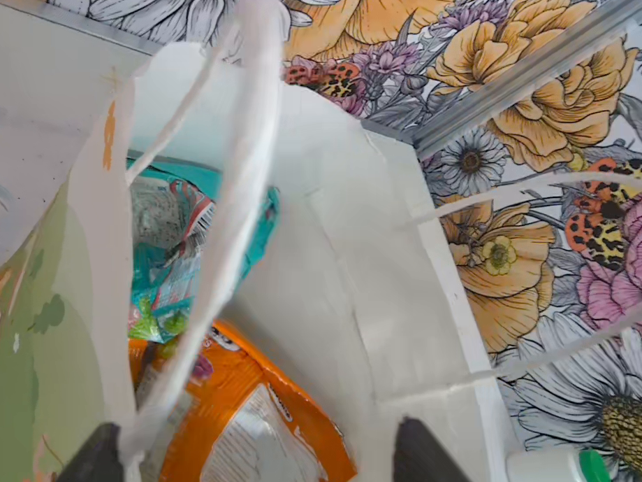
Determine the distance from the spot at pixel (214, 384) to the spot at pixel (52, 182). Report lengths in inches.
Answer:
10.4
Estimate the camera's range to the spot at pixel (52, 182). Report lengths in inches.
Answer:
15.3
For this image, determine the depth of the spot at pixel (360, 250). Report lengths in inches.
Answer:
10.5
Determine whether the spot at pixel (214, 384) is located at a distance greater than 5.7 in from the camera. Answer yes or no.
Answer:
Yes.
